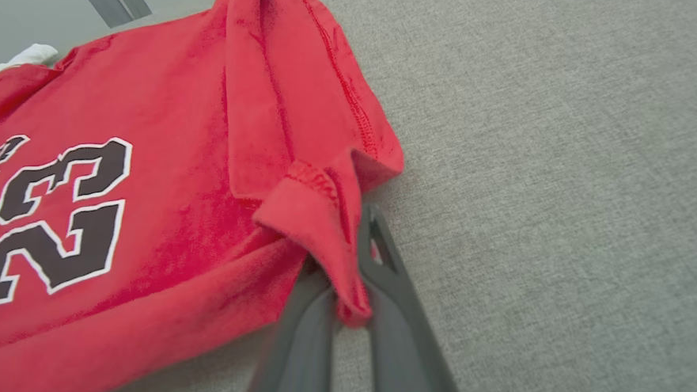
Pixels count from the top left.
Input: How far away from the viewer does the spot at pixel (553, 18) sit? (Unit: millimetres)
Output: about 221 millimeters
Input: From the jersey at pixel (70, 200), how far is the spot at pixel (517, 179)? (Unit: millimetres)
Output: about 215 millimeters
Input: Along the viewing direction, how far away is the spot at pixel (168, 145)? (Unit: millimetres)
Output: about 204 millimeters
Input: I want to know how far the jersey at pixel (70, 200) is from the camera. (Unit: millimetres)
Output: about 194 millimeters
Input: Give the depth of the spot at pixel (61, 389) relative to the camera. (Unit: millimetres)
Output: about 119 millimeters
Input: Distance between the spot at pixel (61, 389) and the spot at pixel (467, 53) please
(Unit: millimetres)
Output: about 230 millimeters
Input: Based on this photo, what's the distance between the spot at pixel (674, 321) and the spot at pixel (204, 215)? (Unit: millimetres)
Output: about 179 millimeters
